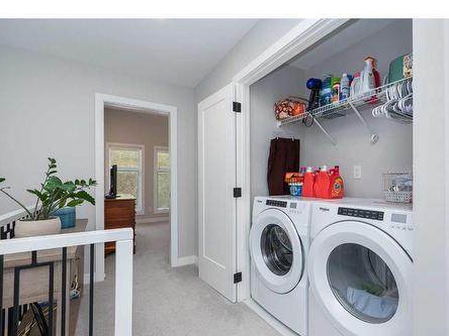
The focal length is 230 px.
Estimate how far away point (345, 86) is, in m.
1.680
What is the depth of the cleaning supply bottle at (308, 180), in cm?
187.4
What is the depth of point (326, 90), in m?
1.837
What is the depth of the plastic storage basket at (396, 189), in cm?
145.0
